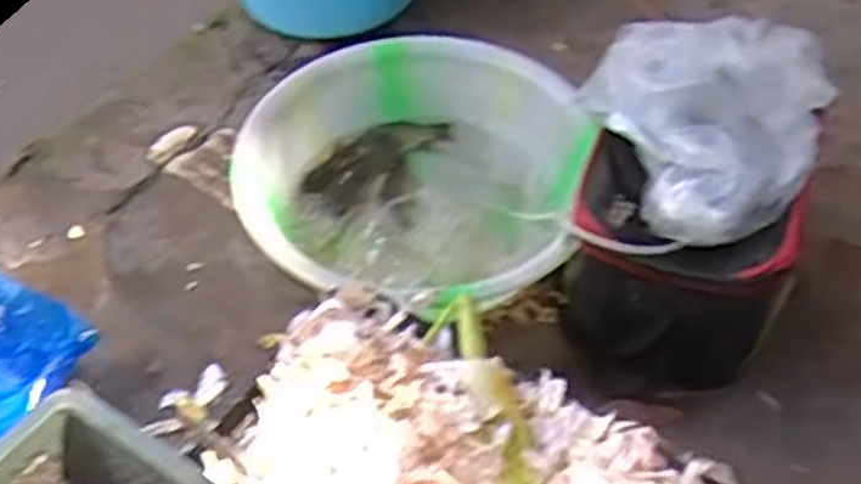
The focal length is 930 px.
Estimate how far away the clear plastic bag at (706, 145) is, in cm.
85.9
